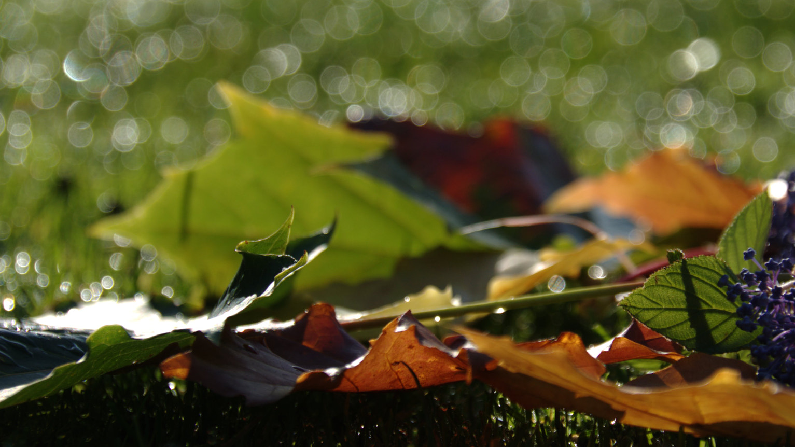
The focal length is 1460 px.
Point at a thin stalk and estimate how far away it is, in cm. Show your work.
Pixel: (504, 303)
Opposite edges: (343, 326), (644, 281)
Apparent size = √((644 − 343)² + (326 − 281)²) = 304 px
Actual size ≈ 8.5 cm
Depth = focal length × actual size / apparent size = 1460 × 8.5 / 304 = 40.8 cm
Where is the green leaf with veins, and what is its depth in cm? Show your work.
Pixel: (276, 185)
Opposite edges: (97, 223), (479, 245)
Apparent size = √((479 − 97)² + (245 − 223)²) = 383 px
Actual size ≈ 13.2 cm
Depth = focal length × actual size / apparent size = 1460 × 13.2 / 383 = 50.3 cm
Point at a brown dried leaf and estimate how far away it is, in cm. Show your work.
Pixel: (318, 359)
Opposite edges: (161, 365), (464, 359)
Apparent size = √((464 − 161)² + (365 − 359)²) = 303 px
Actual size ≈ 7.8 cm
Depth = focal length × actual size / apparent size = 1460 × 7.8 / 303 = 37.6 cm
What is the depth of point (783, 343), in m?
0.362
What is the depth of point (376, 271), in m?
0.513
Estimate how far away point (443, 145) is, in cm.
56.2
